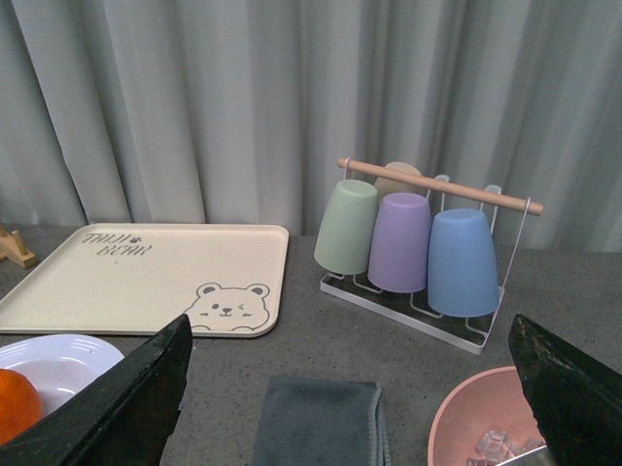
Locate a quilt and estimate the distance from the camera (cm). Not visible.
